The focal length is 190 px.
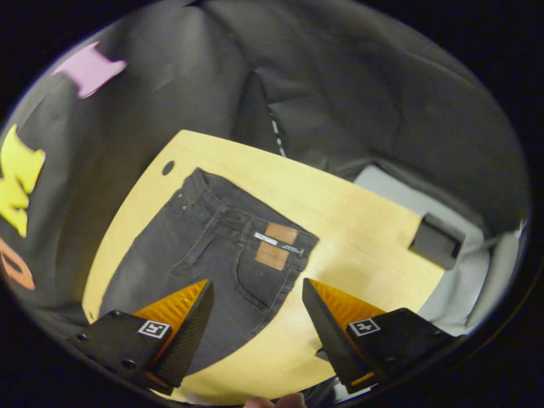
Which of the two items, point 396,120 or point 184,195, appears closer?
point 184,195

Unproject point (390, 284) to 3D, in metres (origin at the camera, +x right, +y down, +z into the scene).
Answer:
(0.138, 0.101, 0.157)

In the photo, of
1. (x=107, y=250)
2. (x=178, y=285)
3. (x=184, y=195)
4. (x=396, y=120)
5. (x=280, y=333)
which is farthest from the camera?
(x=396, y=120)

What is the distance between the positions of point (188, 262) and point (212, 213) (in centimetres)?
9.5

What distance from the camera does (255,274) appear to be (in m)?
0.21

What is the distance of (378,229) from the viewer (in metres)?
0.19

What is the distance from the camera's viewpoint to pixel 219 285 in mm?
213

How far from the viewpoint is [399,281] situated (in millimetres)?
154

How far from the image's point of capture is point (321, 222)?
0.22m

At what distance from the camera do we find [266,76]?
22.65 inches

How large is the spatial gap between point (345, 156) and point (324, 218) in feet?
2.90

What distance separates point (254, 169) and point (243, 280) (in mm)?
198

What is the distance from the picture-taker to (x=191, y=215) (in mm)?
282

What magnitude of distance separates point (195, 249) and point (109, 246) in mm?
404

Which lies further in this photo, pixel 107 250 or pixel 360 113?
pixel 360 113

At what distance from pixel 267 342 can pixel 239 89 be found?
0.81m

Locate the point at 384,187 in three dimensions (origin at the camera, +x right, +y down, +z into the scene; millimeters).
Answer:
(672, -115, 932)

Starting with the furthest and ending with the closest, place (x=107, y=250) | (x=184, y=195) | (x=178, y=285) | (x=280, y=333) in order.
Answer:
(x=107, y=250)
(x=184, y=195)
(x=178, y=285)
(x=280, y=333)

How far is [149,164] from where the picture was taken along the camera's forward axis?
1.605ft

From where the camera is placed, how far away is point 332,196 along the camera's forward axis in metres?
0.23

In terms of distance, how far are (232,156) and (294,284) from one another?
27.6 cm

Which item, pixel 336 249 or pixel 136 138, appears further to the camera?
pixel 136 138

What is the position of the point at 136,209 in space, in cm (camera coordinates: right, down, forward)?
(-35.2, 1.5, 38.1)
